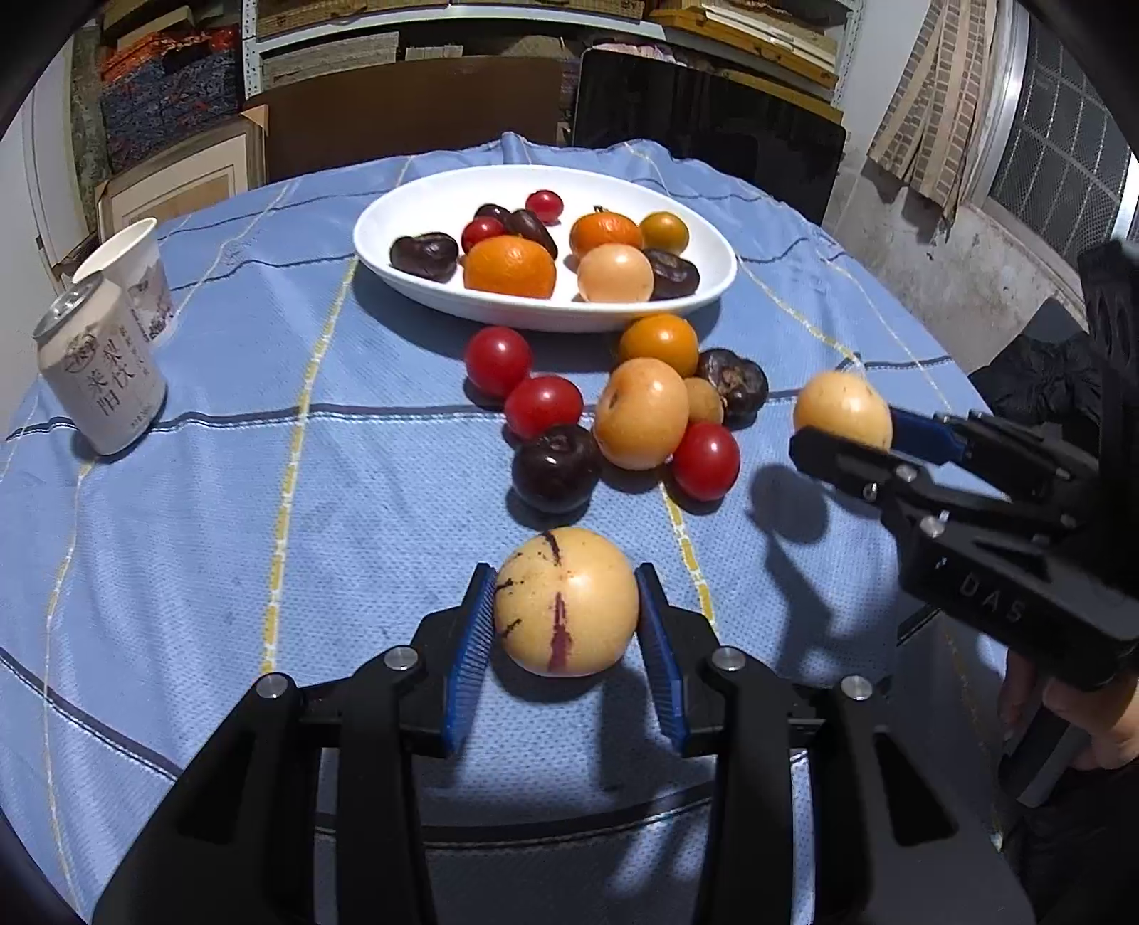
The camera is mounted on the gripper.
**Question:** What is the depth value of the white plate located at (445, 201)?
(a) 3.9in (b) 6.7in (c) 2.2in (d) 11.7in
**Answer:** (d) 11.7in

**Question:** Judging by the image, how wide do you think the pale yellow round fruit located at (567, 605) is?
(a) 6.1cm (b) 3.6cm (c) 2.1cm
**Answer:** (b) 3.6cm

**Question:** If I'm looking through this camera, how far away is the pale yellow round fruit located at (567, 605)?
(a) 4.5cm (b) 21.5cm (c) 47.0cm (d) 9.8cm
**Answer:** (d) 9.8cm

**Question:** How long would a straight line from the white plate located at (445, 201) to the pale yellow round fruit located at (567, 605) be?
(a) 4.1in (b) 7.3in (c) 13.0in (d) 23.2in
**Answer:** (c) 13.0in

